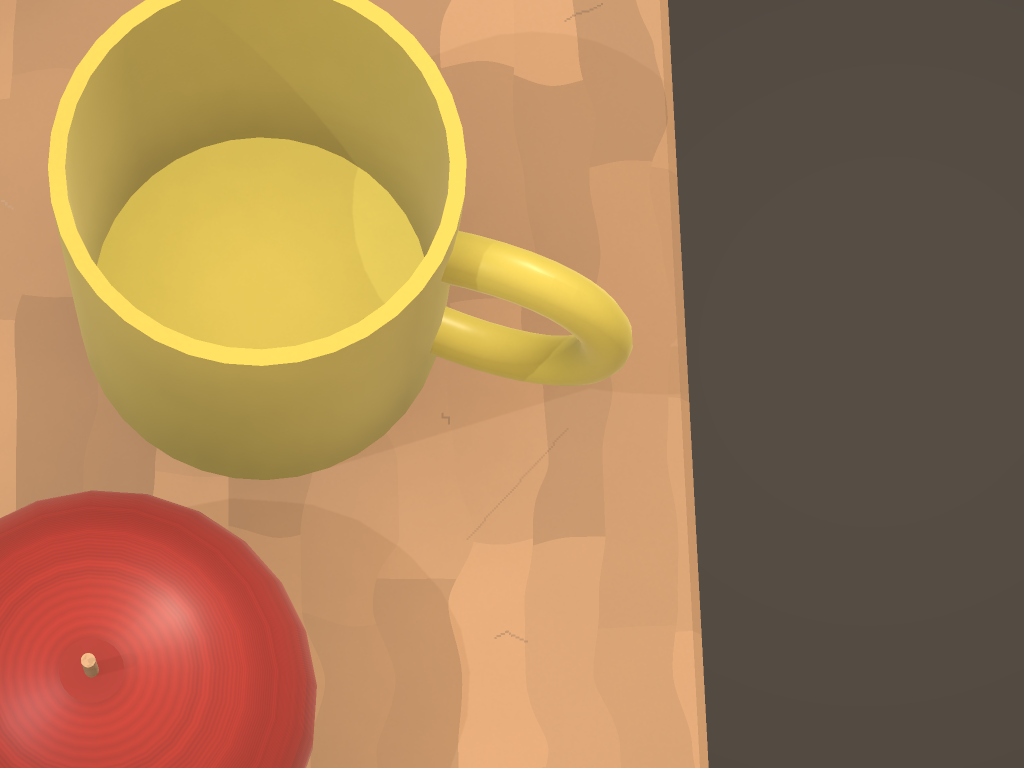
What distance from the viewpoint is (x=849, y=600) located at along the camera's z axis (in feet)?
4.483

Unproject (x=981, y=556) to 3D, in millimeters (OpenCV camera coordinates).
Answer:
(197, 72, 1375)

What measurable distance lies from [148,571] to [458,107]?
14.4 centimetres

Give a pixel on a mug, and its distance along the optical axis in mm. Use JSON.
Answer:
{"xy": [287, 235], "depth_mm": 667}

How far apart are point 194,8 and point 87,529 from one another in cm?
9.6

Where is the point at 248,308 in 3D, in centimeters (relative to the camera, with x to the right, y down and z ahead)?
(-5.3, -1.5, 66.2)

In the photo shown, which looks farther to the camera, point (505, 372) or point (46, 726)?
point (505, 372)

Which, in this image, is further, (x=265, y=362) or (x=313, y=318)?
(x=313, y=318)

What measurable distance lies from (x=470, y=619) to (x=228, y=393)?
0.285ft

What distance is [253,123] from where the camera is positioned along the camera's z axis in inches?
26.09

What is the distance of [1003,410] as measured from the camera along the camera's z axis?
1.392 m

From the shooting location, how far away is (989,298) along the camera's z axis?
1.404 meters

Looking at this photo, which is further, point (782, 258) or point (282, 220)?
point (782, 258)

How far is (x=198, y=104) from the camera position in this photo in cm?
64.5

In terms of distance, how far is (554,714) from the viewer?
649 millimetres

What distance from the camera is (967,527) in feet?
4.520

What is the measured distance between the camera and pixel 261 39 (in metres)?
0.617

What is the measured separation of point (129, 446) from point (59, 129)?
0.313ft
